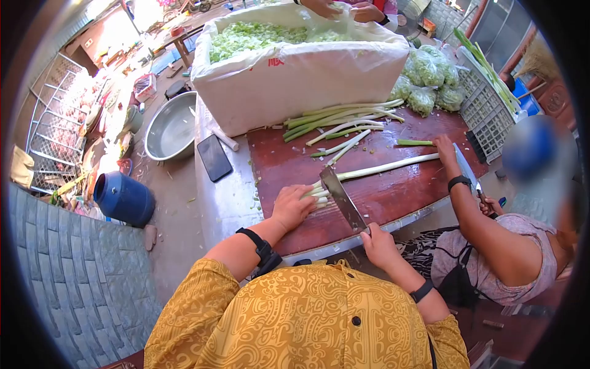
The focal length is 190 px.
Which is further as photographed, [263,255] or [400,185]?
[400,185]

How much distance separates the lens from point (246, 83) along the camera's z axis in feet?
1.30

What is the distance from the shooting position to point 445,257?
0.43 m

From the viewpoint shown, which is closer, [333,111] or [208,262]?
[208,262]

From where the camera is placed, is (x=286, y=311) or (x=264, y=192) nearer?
(x=286, y=311)

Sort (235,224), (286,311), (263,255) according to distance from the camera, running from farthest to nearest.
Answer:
1. (235,224)
2. (263,255)
3. (286,311)

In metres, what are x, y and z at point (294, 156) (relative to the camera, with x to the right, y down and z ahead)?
(-0.002, -0.085, 0.548)

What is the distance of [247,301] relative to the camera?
188mm

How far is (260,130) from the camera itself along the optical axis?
1.909 feet

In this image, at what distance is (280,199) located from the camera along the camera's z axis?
1.531ft

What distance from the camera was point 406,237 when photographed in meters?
1.18

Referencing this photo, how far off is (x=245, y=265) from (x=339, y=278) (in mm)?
171

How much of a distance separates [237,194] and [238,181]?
0.04 meters

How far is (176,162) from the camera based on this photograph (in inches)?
57.40

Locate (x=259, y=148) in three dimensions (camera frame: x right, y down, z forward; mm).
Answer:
(-108, -116, 563)

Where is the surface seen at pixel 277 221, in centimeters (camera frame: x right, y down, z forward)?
(-4.0, 8.2, 42.2)

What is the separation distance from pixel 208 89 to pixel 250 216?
0.35m

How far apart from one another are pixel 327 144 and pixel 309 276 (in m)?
0.42

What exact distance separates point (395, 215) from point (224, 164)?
1.731 feet

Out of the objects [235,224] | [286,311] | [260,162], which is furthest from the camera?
[260,162]

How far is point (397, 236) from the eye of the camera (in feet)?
3.99

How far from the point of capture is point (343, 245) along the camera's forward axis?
1.560 feet

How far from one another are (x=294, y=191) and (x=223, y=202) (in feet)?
0.70
